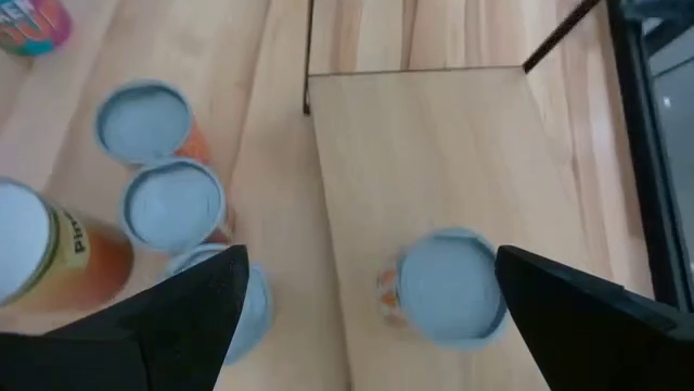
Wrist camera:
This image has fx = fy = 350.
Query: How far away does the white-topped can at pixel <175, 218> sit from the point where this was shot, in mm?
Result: ~231 millimetres
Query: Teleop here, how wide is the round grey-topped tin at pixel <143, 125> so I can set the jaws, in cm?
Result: ~6.3 centimetres
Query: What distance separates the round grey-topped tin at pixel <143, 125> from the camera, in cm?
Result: ~24.7 centimetres
